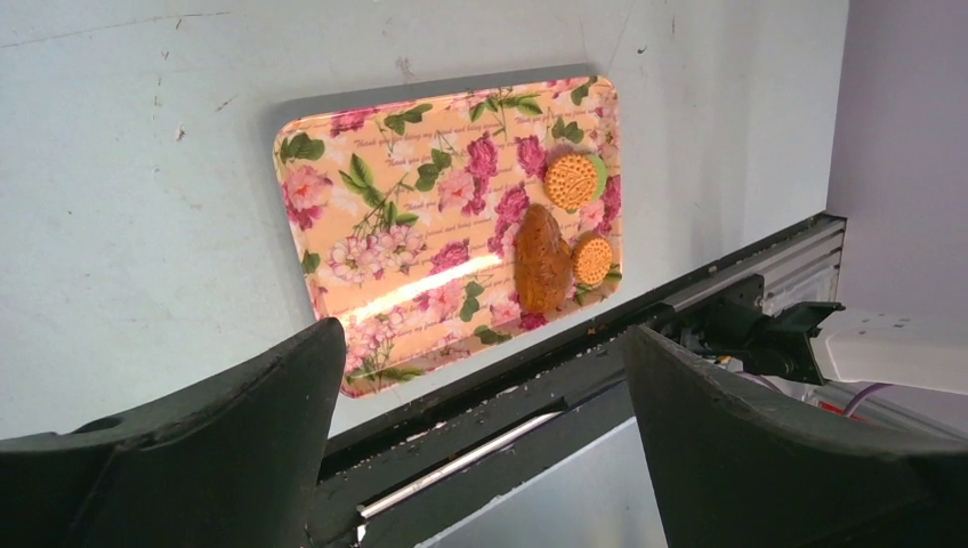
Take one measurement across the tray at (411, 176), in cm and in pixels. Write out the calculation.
Actual size ≈ 21.3 cm
Edges: (438, 98), (495, 343)
Apparent size = √((495 − 438)² + (343 − 98)²) = 252 px
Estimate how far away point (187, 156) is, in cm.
29.9
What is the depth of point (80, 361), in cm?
29.8
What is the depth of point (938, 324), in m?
0.41
